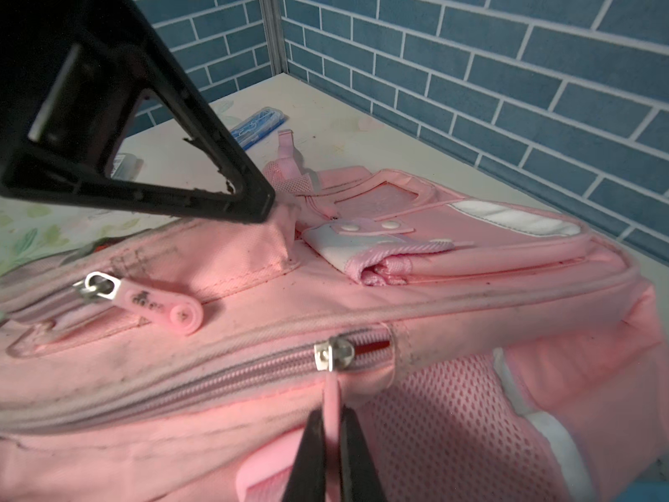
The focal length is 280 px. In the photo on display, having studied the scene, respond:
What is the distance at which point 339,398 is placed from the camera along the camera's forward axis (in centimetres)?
8.3

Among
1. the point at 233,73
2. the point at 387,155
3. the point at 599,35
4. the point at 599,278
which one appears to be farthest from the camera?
the point at 233,73

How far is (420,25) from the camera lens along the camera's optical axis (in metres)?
0.456

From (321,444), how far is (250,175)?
8.9cm

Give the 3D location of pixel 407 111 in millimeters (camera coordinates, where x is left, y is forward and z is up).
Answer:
(-138, 553, 248)

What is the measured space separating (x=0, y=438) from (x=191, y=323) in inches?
3.40

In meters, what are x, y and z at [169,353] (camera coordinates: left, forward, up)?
(0.062, 0.103, -0.036)

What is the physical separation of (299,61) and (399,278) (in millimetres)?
745

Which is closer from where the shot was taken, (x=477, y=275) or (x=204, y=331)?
(x=204, y=331)

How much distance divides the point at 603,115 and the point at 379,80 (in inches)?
13.93

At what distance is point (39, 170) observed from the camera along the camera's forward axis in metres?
0.068

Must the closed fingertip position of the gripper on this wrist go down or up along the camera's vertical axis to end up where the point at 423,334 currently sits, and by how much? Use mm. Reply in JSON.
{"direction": "up", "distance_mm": 22}

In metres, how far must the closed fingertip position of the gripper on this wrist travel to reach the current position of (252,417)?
0.027

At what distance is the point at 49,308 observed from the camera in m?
0.113

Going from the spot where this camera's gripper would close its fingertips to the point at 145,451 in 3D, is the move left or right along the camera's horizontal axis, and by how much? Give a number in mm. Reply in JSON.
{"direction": "left", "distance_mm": 72}

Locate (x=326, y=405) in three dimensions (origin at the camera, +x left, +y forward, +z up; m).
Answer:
(0.002, 0.084, -0.044)

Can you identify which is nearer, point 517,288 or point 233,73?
point 517,288

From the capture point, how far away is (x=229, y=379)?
9.9 cm

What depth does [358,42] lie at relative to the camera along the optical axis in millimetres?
557

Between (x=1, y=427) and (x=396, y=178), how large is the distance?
1.217 feet

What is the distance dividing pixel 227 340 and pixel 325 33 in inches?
26.87

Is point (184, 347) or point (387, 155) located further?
point (387, 155)

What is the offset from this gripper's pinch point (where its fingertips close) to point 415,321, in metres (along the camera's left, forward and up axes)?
(-0.036, 0.023, 0.027)

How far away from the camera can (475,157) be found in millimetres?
496

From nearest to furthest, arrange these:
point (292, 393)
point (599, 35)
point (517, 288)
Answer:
point (292, 393), point (517, 288), point (599, 35)

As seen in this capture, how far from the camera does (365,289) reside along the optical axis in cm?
12.2

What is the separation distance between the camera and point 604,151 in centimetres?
36.2
